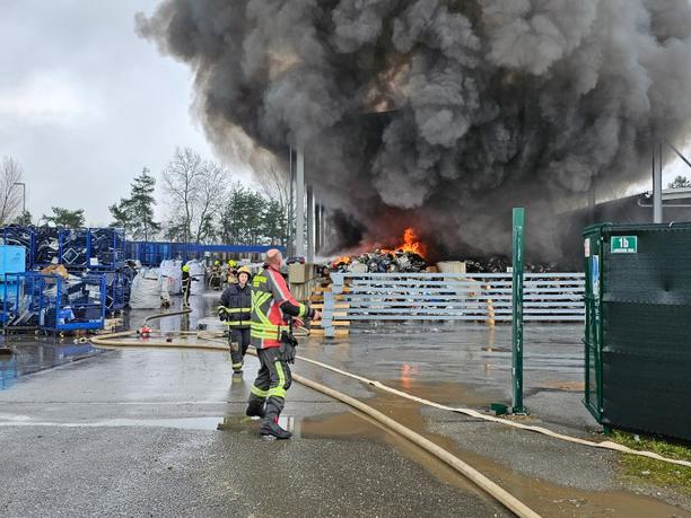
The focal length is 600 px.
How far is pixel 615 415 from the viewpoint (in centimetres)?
473

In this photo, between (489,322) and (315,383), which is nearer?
(315,383)

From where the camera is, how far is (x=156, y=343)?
405 inches

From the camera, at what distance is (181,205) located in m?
49.5

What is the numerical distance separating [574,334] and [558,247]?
10549mm

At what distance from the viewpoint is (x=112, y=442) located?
467 centimetres

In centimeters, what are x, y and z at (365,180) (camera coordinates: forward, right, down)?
(2366, 78, -313)

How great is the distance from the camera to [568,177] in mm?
20790

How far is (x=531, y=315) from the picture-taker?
14992 mm

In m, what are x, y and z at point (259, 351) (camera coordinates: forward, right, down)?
(5.15, -0.75, 0.80)

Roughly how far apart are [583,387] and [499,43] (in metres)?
14.7

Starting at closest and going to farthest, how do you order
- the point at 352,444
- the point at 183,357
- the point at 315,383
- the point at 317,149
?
the point at 352,444
the point at 315,383
the point at 183,357
the point at 317,149

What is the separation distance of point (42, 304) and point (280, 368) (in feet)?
28.9

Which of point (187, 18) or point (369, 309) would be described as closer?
point (369, 309)

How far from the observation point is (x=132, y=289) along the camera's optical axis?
18.2 metres

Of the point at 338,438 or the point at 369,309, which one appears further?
the point at 369,309

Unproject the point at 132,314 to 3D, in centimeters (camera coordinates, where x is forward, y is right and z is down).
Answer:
(1670, -599, 156)

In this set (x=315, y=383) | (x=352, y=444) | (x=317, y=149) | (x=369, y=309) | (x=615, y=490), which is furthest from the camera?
(x=317, y=149)

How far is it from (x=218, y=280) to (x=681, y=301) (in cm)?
2812

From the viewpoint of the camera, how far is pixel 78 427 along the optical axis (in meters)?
5.14

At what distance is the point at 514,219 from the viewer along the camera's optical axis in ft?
18.7

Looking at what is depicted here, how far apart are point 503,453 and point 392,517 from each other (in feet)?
4.83

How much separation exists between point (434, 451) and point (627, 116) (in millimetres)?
19295
